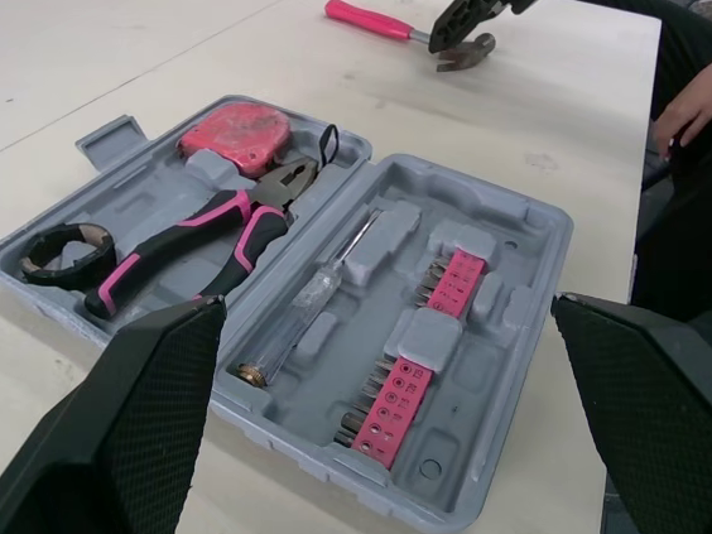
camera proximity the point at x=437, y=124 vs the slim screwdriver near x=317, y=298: The slim screwdriver near x=317, y=298
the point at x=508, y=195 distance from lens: 294 millimetres
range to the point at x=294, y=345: 221 millimetres
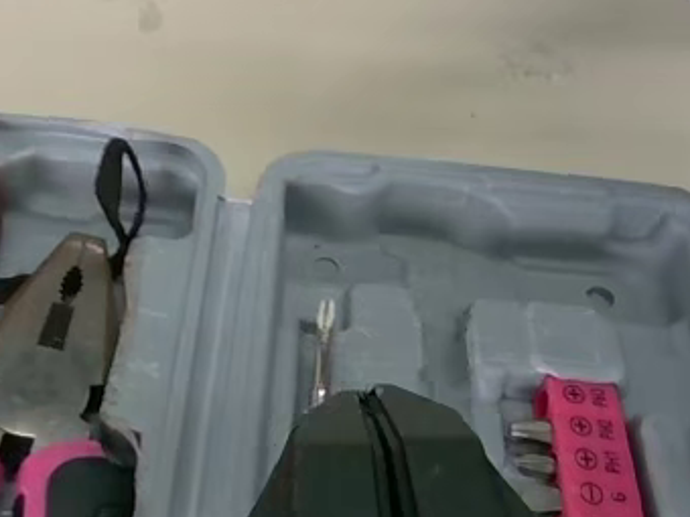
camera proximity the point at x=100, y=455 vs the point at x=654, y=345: The point at x=100, y=455
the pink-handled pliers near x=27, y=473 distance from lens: 144 millimetres
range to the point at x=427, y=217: 211 millimetres
